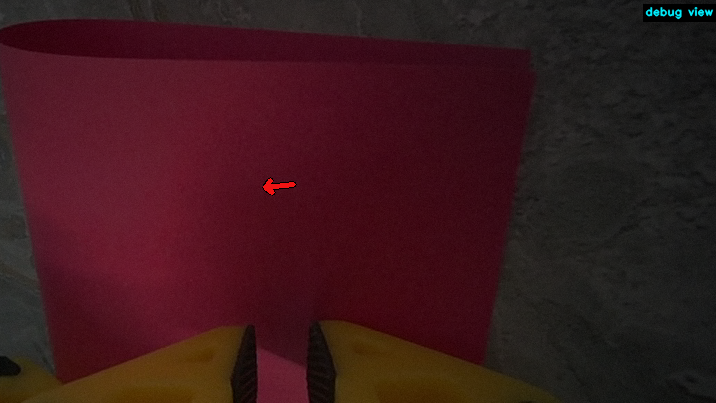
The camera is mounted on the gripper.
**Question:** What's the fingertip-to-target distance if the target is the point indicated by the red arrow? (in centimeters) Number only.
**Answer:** 3.1

